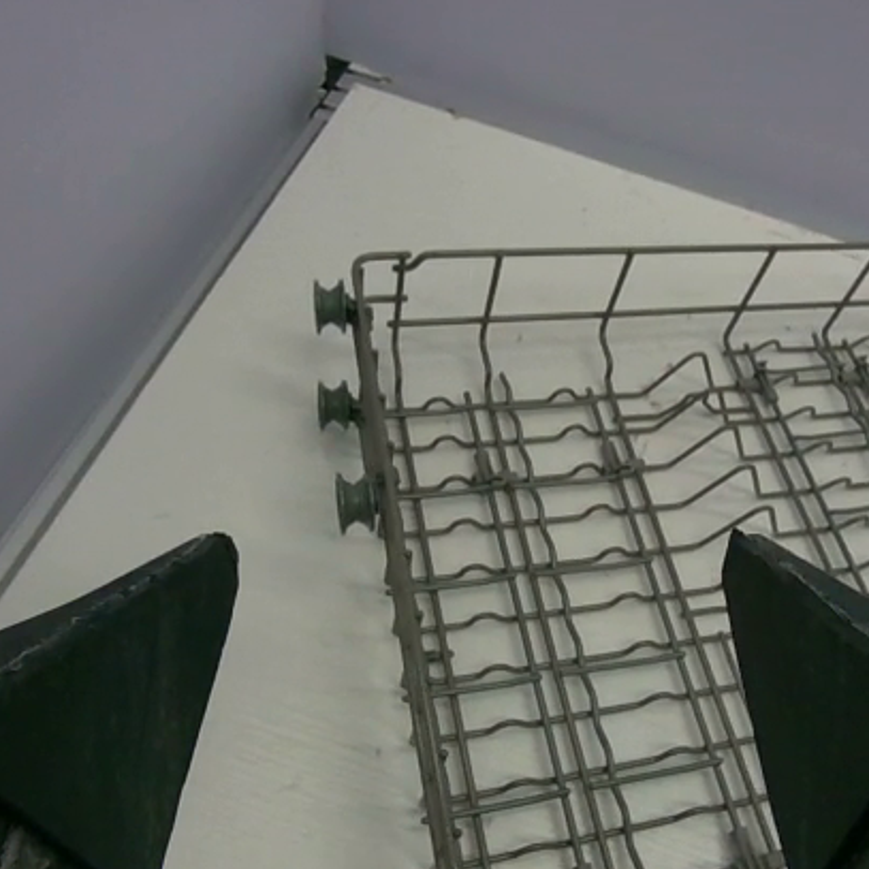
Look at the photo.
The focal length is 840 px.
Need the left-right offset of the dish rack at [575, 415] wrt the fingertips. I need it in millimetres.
About 47mm right, I think.
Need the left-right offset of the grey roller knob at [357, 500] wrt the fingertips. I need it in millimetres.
About 66mm left, I think.
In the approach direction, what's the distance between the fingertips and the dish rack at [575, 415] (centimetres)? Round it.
That'd be 30cm.
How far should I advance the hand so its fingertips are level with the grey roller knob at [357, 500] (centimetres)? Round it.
16cm or so.
